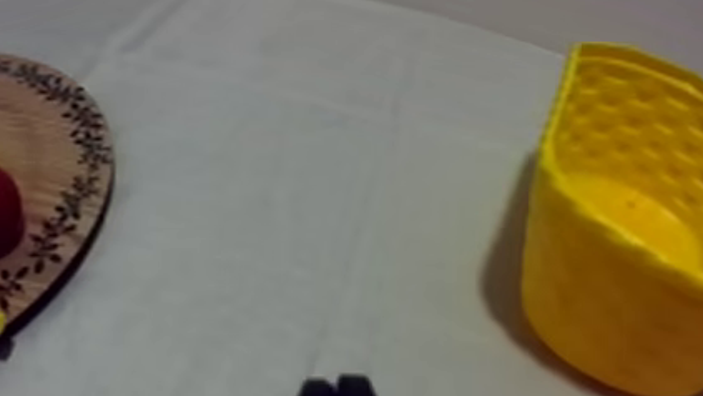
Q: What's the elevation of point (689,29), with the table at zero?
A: around 7.5 centimetres
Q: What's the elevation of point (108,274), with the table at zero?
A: around 0.0 centimetres
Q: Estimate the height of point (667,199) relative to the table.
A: around 1.6 centimetres
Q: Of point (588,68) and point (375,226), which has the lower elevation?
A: point (375,226)
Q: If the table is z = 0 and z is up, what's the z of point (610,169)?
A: around 1.6 centimetres
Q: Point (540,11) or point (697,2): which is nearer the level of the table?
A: point (540,11)
